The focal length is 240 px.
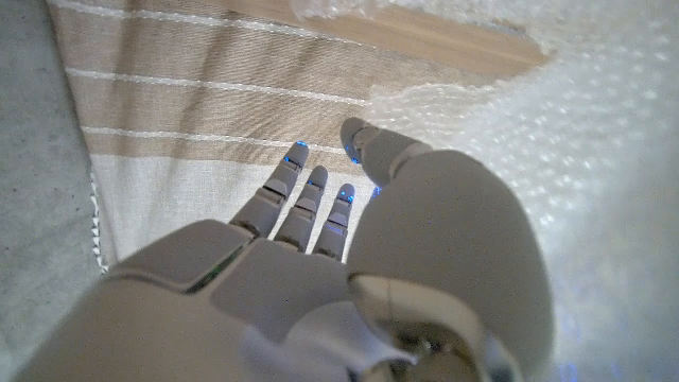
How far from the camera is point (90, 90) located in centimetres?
50.0

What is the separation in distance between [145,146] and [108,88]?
121 millimetres

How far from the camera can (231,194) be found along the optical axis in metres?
0.611

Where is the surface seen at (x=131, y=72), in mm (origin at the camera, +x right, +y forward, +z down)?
(-443, 491, -244)

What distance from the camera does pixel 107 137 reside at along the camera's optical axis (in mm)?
540

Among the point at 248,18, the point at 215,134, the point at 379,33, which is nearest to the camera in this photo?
the point at 379,33

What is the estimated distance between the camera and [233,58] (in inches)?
19.20

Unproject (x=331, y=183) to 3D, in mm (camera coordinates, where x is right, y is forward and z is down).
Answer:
(-31, 605, -39)

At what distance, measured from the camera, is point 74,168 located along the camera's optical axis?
0.559 m

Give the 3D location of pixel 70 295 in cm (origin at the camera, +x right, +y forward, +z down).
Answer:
(-69.4, 59.9, 22.6)

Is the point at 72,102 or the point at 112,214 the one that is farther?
the point at 112,214

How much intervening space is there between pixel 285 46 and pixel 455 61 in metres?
0.332

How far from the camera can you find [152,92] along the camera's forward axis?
1.664 ft

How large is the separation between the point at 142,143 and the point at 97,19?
222 millimetres

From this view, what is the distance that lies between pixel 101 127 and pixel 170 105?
17.0cm

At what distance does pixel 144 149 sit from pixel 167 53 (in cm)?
21.2

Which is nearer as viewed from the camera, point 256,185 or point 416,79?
point 416,79

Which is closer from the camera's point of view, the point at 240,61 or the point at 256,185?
the point at 240,61

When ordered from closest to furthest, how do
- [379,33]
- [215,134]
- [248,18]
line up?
[379,33] < [248,18] < [215,134]

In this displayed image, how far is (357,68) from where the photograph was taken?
19.70 inches

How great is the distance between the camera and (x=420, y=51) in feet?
1.372

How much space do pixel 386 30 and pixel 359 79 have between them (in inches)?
6.76

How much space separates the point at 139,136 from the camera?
0.543m
